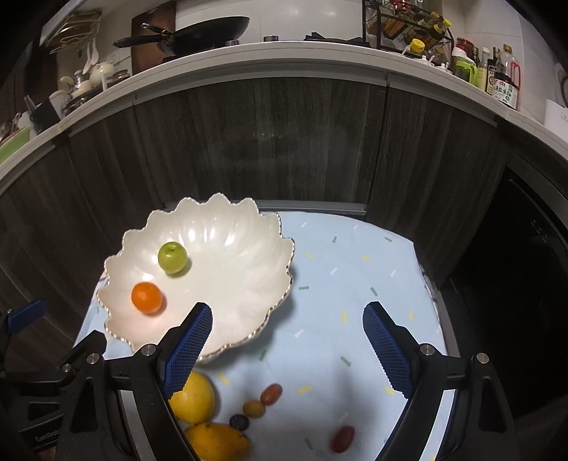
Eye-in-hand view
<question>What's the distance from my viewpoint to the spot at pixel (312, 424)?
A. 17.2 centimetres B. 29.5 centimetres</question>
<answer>A</answer>
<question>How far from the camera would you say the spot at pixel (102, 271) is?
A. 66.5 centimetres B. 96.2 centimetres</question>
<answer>A</answer>
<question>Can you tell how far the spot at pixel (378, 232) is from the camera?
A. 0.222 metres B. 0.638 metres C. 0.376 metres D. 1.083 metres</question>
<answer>C</answer>
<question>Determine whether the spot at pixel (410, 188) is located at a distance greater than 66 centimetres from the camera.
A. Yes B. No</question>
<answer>B</answer>
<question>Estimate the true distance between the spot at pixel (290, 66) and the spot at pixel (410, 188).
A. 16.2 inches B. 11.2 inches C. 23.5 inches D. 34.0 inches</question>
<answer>A</answer>
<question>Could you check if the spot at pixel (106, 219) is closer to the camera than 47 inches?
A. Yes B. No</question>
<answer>A</answer>
